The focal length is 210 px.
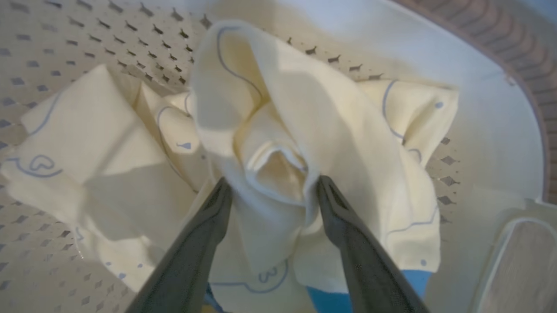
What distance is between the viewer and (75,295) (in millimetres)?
158

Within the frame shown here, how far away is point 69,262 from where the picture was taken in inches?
6.83

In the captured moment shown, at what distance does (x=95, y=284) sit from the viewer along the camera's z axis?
0.559ft

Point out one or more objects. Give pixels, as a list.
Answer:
- clothes [305, 108]
